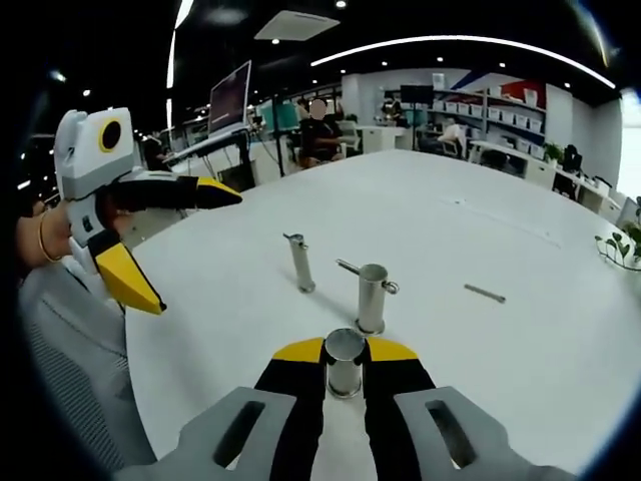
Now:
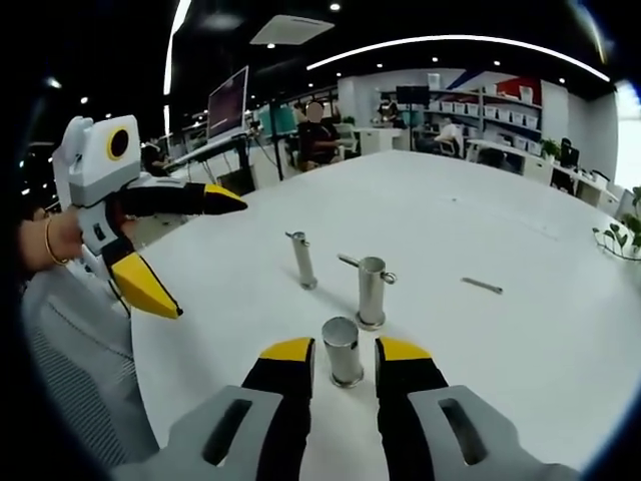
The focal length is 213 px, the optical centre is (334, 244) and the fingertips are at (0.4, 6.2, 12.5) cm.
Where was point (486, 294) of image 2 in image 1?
[487, 302]
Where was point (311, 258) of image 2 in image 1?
[309, 261]
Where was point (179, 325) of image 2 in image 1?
[172, 324]
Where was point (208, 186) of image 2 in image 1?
[202, 180]
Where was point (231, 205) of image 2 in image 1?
[225, 199]
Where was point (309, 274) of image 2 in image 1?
[307, 277]
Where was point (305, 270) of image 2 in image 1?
[303, 273]
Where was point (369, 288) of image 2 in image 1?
[369, 296]
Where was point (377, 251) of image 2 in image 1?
[377, 254]
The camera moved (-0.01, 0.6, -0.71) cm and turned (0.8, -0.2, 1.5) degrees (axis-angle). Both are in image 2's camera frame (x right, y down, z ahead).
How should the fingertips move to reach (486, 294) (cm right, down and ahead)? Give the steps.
Match in image 1: (487, 302)
Lens distortion: too large to triangulate
Depth ~ 18.1 cm
Right of the camera ~ 16.3 cm
Down from the camera ~ 5.3 cm
From the fingertips = (right, down, depth) - fingertips = (16.3, 5.3, 18.1) - (0.4, 6.2, 12.5) = (15.9, -0.9, 5.6) cm
Between the fingers? no
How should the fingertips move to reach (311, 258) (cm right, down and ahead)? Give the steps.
Match in image 1: (309, 261)
Lens distortion: small
Corrected for the turn = (309, 261) rotated by (-0.8, 0.2, -1.5) degrees = (310, 265)
Parallax in y = 265 - 258 = 7 px, too small to triangulate
Depth ~ 27.2 cm
Right of the camera ~ -2.8 cm
Down from the camera ~ 1.7 cm
From the fingertips = (right, down, depth) - fingertips = (-2.8, 1.7, 27.2) - (0.4, 6.2, 12.5) = (-3.2, -4.5, 14.7) cm
Between the fingers? no
